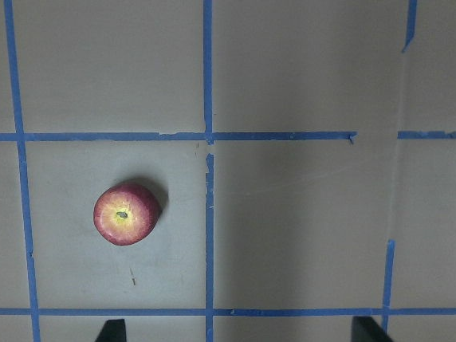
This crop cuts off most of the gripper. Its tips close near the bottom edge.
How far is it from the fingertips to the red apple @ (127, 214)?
28.2 centimeters.
